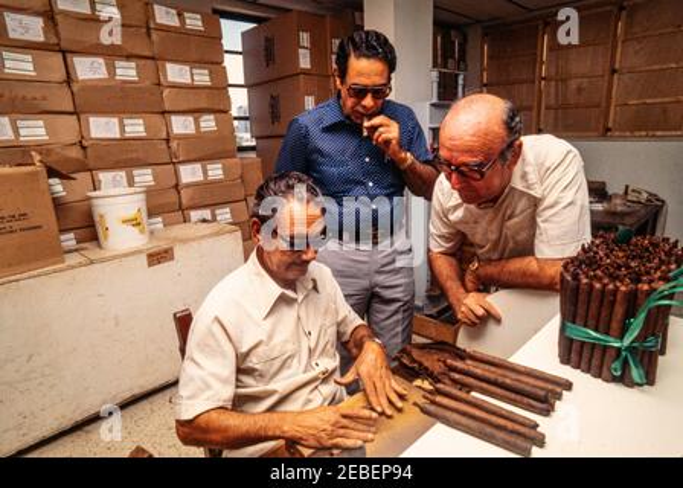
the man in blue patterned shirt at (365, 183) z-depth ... 142.5 cm.
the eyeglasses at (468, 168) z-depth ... 99.5 cm.
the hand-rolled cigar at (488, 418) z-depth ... 71.7 cm.
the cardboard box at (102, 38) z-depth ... 173.7 cm.
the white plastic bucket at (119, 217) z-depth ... 171.9 cm.
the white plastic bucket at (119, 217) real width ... 21.3 cm.
